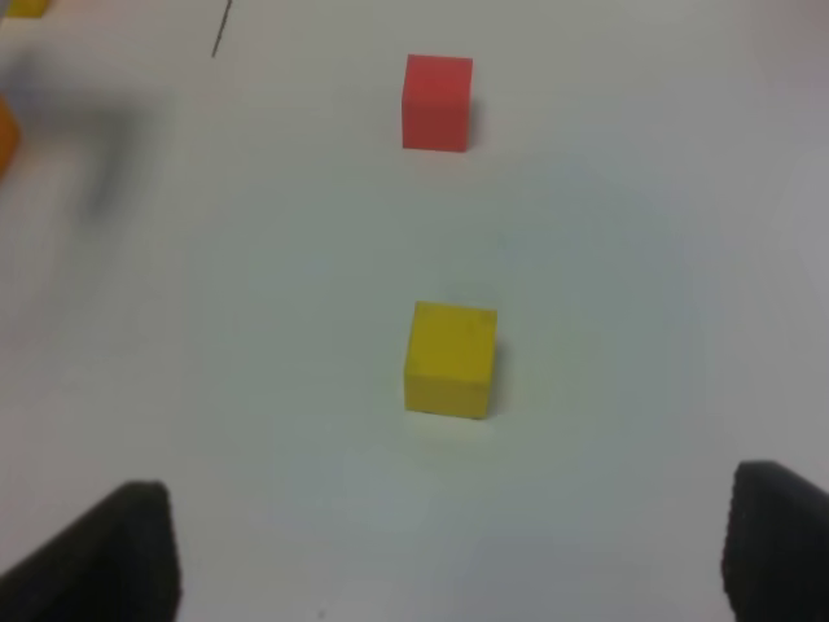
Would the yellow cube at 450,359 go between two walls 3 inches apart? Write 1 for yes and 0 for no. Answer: 1
